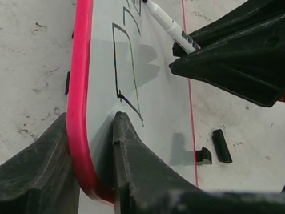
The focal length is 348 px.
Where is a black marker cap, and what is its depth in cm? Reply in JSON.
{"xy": [221, 145], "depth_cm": 42.3}
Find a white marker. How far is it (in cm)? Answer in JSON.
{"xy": [165, 22], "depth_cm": 24.9}
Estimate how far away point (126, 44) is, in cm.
17.9
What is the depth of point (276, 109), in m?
0.49
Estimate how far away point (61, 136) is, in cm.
11.0
